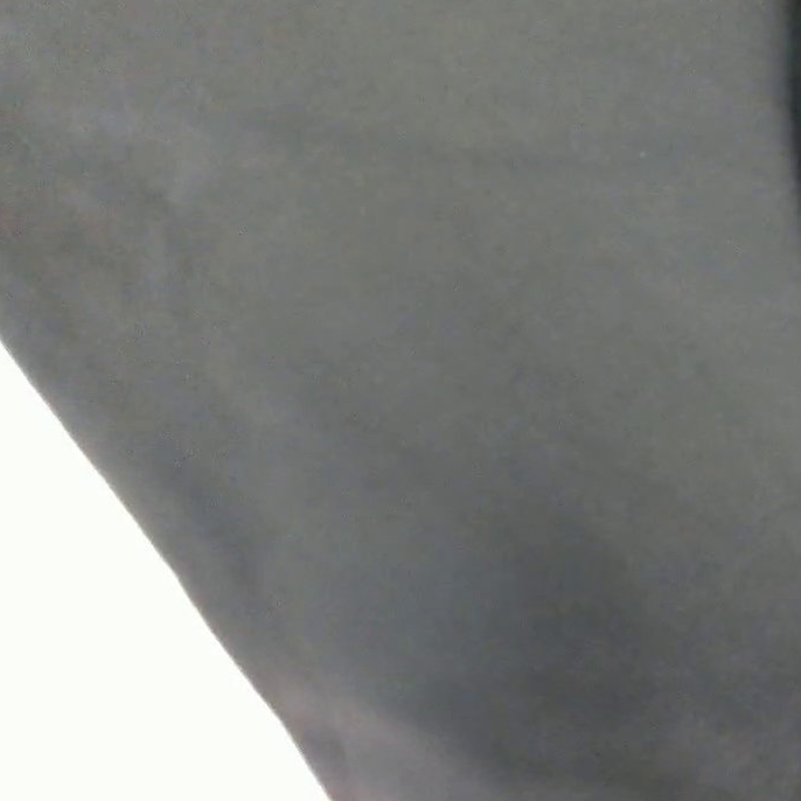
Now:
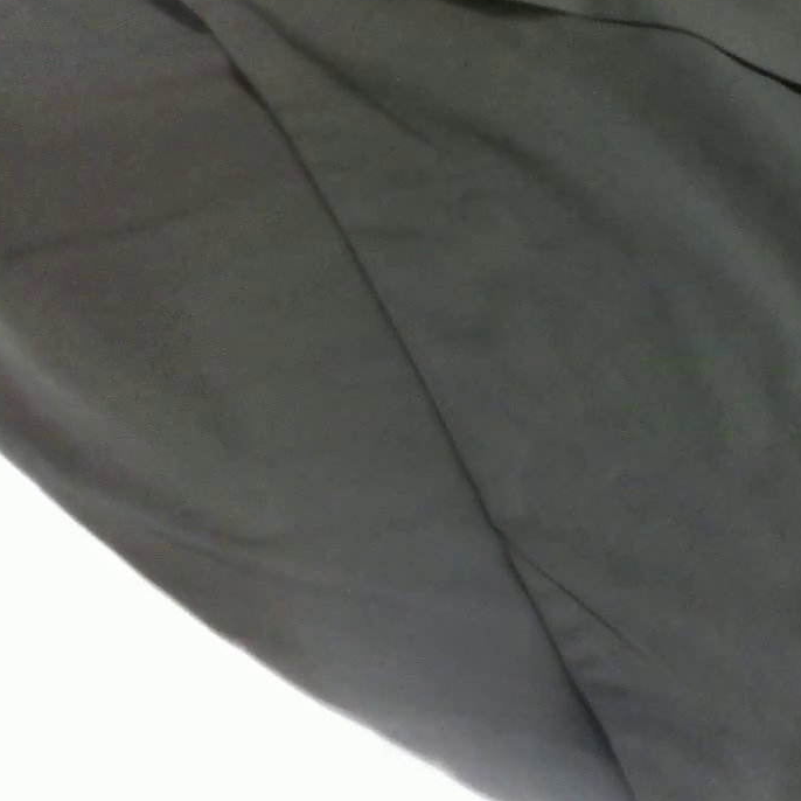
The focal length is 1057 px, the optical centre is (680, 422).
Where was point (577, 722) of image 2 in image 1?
out of view
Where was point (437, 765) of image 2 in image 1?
out of view
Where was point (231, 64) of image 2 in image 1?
out of view
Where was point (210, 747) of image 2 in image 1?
out of view
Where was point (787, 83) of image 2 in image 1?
out of view
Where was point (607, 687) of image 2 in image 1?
out of view
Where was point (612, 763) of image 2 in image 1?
out of view
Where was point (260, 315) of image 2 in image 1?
[646, 371]
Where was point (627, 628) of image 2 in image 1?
out of view
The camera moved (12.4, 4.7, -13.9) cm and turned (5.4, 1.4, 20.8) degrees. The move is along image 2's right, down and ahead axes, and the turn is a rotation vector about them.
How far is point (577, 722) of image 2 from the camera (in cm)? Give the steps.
In image 1: out of view, so can't triangulate
Depth by eye ≈ 30.9 cm
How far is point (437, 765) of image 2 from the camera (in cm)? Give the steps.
In image 1: out of view, so can't triangulate
Depth by eye ≈ 31.0 cm
